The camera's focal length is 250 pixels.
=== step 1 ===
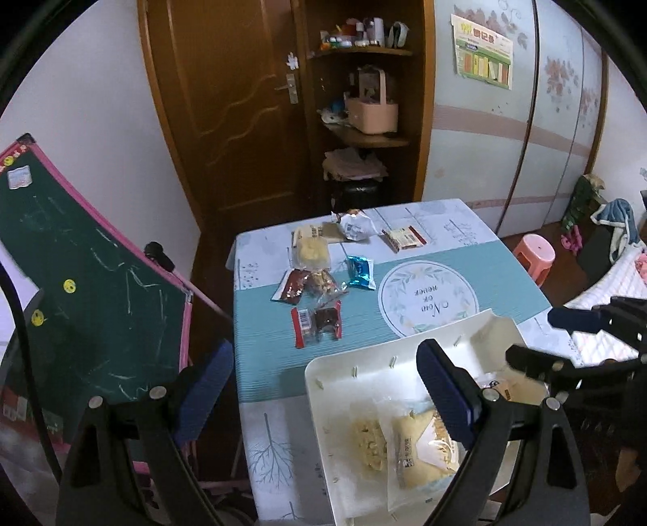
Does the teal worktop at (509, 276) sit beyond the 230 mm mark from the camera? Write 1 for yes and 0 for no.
1
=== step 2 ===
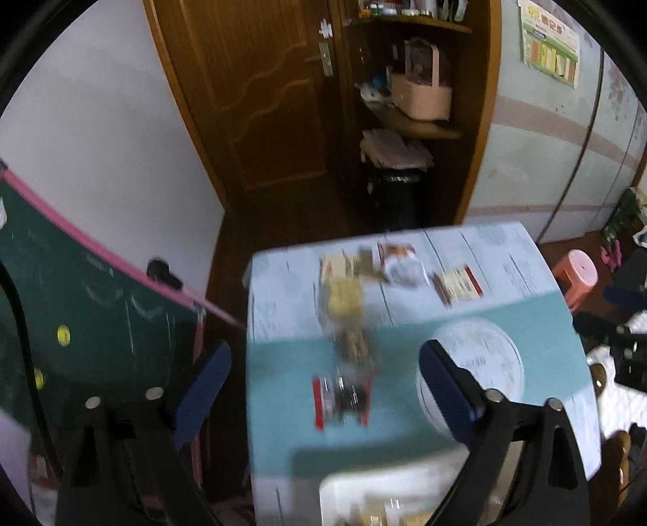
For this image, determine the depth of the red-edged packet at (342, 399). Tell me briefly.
Depth: 318 mm.
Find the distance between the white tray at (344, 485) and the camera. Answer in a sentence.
That's 250 mm.
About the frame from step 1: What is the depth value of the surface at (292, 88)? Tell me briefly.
About 1100 mm.
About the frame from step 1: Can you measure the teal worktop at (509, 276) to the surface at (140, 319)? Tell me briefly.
Around 837 mm, point to point.
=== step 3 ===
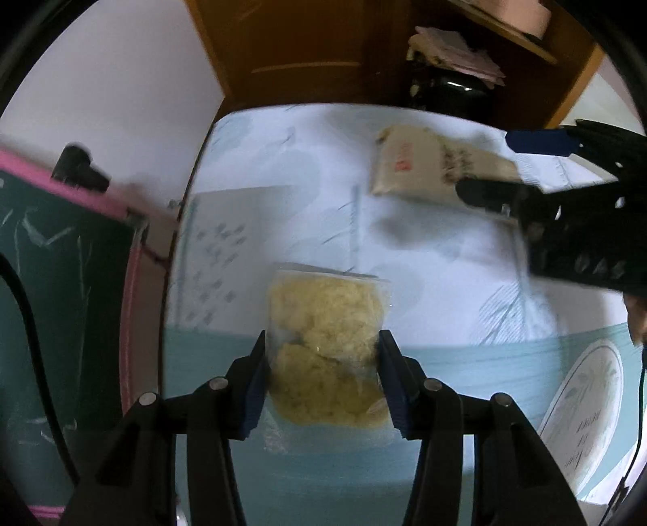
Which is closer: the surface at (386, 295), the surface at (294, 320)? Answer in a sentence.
The surface at (294, 320) sits closer.
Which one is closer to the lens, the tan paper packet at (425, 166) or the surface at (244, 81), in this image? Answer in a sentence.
Pretty sure it's the tan paper packet at (425, 166).
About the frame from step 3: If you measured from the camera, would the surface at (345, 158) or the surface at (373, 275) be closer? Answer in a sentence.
The closer one is the surface at (373, 275).
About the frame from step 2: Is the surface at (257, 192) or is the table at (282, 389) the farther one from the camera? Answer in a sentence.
The surface at (257, 192) is deeper.
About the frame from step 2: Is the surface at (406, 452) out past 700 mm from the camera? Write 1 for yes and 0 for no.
0
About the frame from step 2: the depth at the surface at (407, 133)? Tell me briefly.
Approximately 726 mm.
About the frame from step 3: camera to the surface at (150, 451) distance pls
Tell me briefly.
42 mm or so.
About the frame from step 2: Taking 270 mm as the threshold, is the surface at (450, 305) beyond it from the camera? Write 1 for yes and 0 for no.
1
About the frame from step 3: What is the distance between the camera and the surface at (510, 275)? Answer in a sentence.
That's 134 mm.
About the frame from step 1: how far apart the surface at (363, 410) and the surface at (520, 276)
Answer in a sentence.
That's roughly 463 mm.
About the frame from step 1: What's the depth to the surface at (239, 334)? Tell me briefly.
Around 413 mm.
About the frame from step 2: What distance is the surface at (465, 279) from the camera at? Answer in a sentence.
I'd estimate 398 mm.
